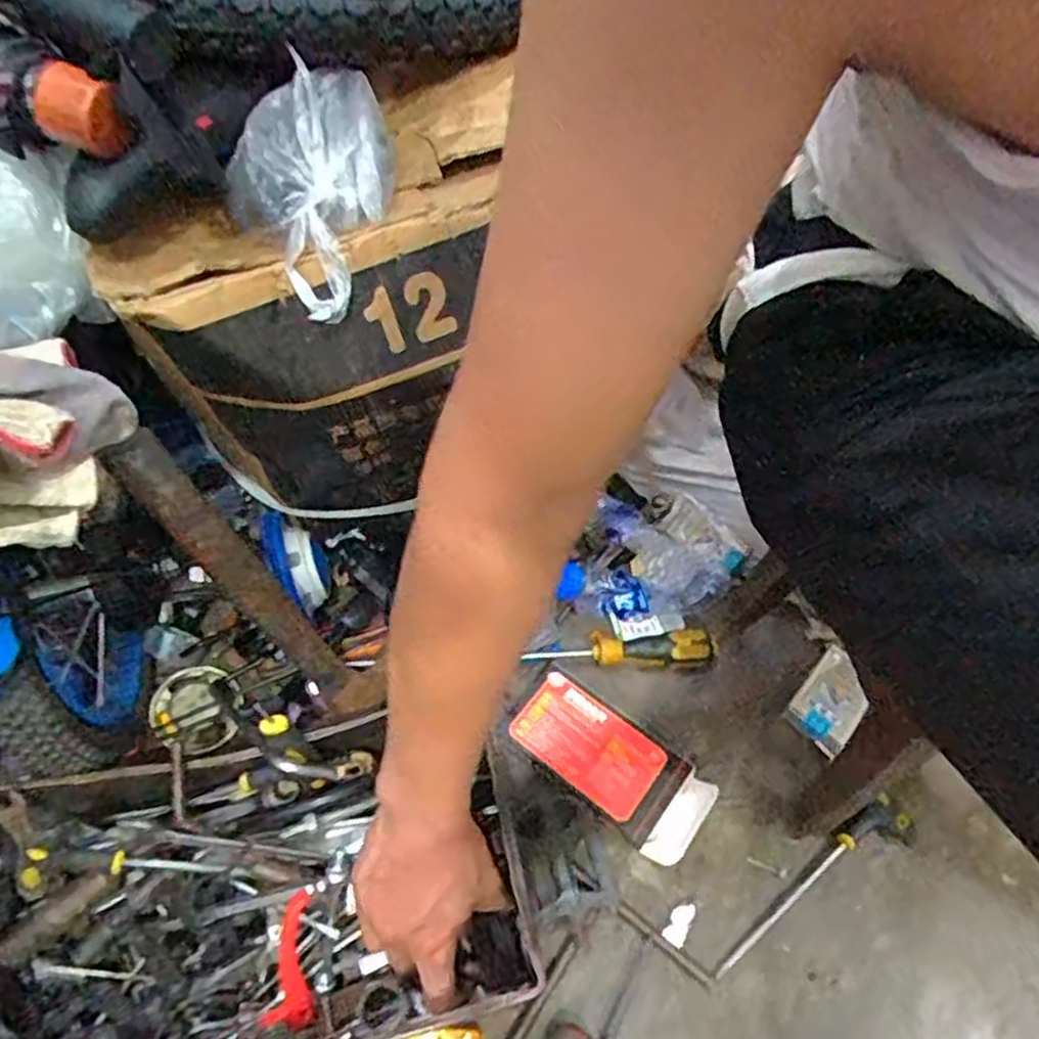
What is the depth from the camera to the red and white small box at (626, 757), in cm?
65.0
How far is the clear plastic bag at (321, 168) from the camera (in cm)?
47.1
